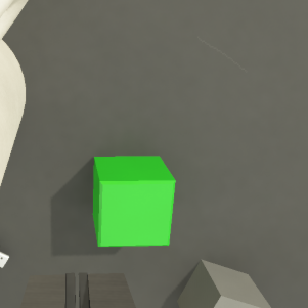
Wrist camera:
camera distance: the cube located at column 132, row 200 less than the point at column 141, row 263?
yes
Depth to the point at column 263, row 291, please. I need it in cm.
25.5 centimetres
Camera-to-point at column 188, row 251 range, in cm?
23.5 centimetres
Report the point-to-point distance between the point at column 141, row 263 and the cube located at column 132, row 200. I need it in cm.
6.6 centimetres
